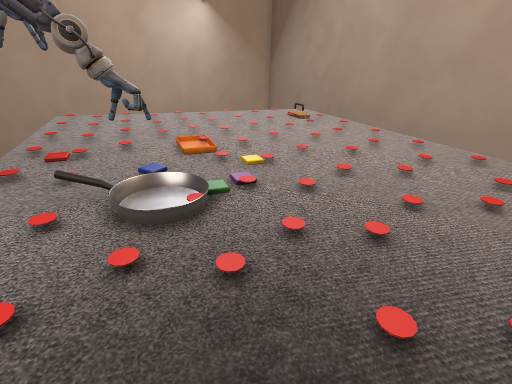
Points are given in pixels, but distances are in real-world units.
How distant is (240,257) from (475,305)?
0.38 m

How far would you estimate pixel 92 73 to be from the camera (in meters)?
0.68

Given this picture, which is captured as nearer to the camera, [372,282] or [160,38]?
[372,282]

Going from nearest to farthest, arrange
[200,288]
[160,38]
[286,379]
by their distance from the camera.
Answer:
[286,379] < [200,288] < [160,38]

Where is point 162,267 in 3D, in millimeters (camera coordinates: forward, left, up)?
(505, 167, -135)

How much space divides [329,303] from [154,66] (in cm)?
320.8

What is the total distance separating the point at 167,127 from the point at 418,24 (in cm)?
159.1

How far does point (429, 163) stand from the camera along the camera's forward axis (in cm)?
111.8

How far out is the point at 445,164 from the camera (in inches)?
43.75

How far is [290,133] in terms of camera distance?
155.7 centimetres

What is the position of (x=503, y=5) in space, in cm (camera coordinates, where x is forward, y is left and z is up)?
(128.9, -112.8, 85.0)

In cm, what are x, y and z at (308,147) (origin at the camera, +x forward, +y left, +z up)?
(129.3, -24.0, 20.3)

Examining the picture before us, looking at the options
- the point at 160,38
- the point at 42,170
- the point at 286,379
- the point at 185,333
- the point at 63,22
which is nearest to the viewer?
the point at 286,379

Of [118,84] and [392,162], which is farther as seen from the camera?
[392,162]

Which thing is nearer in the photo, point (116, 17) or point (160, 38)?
point (116, 17)

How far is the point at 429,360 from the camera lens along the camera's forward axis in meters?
0.36

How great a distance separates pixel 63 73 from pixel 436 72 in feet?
10.28

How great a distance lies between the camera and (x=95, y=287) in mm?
456

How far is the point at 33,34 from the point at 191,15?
2594 millimetres

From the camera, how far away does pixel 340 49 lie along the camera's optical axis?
7.548 ft

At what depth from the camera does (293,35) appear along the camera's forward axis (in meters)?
2.91

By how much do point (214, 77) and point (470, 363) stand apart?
339.5 cm

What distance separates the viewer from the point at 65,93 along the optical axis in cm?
280.2
